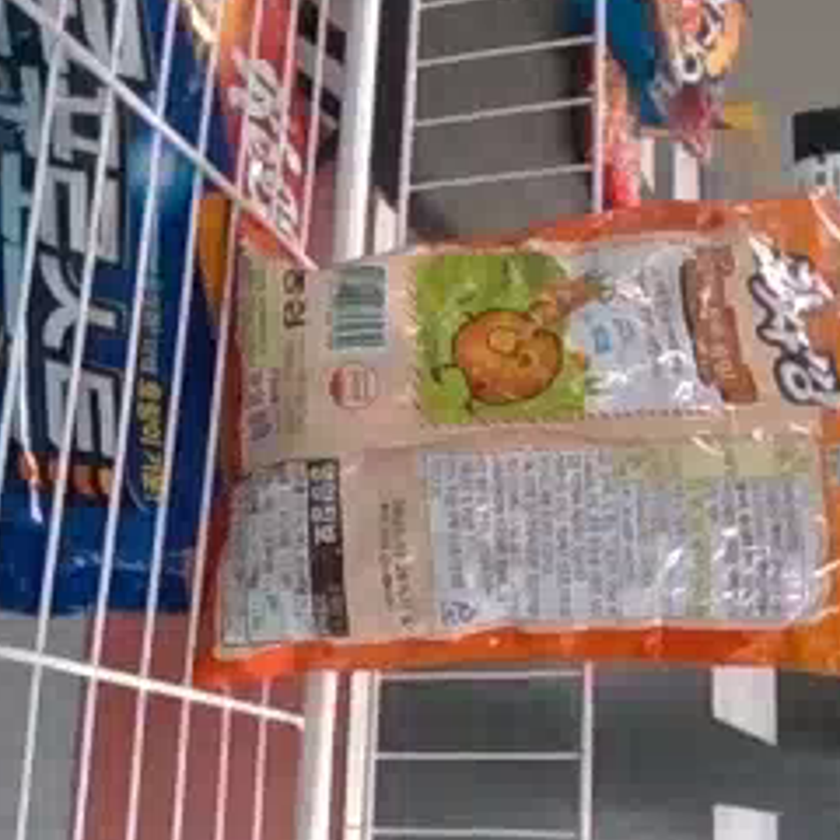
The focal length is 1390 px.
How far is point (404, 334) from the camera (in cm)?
41.0
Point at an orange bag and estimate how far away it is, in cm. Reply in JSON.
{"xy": [568, 449], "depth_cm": 40.3}
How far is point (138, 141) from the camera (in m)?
0.449
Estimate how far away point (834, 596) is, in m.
0.404
